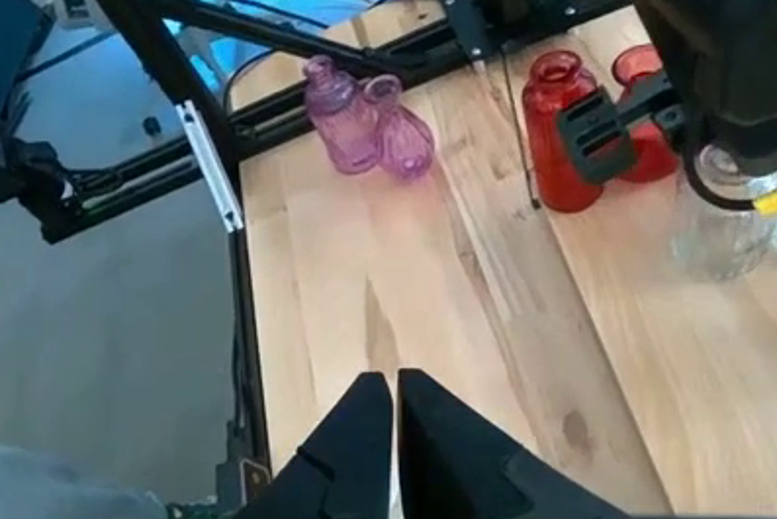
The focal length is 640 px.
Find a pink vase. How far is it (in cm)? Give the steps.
Location: (406, 140)
Edge pixels: (390, 76), (412, 179)
Size in the image = sqrt((412 - 390)^2 + (179 - 76)^2) = 105 px
Physical size: about 10.7 cm
Distance = focal length * physical size / size in the image = 640 * 10.7 / 105 = 65.2 cm
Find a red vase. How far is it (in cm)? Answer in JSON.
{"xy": [562, 81], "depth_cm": 43.6}
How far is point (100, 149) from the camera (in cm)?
246.3
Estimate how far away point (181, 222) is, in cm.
207.7
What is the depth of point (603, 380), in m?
0.488
